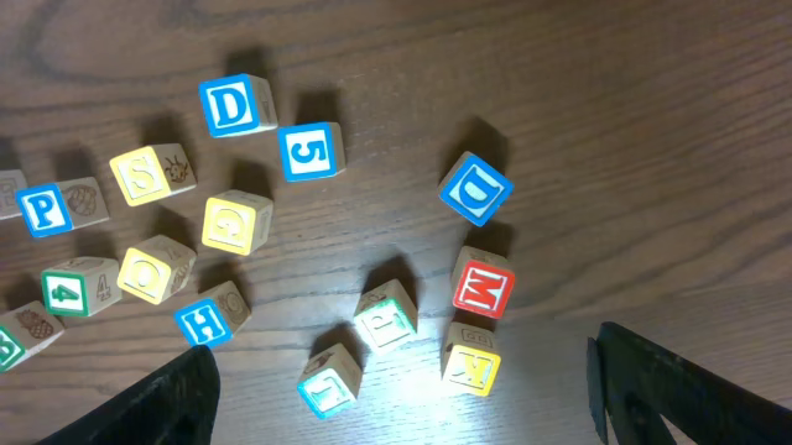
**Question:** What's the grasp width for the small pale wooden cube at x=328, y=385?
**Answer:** Approximately 41 millimetres

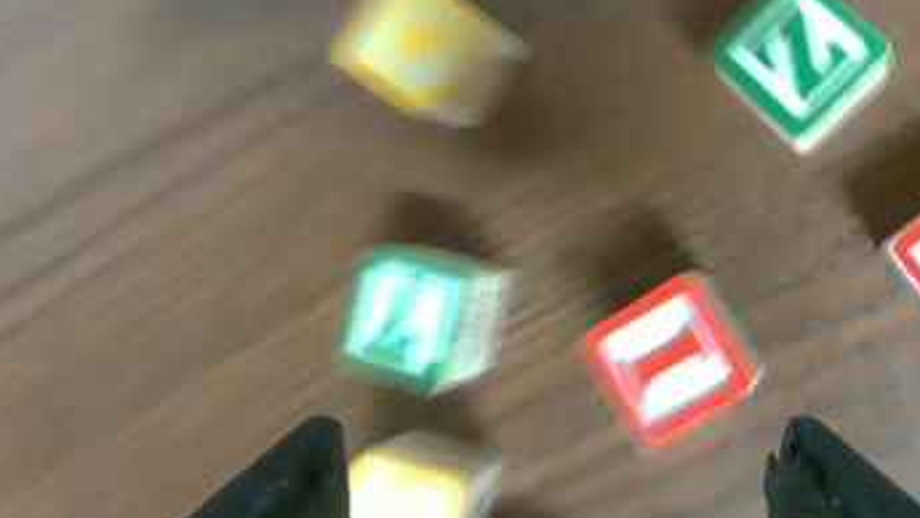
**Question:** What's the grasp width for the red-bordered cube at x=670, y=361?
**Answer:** Approximately 33 millimetres

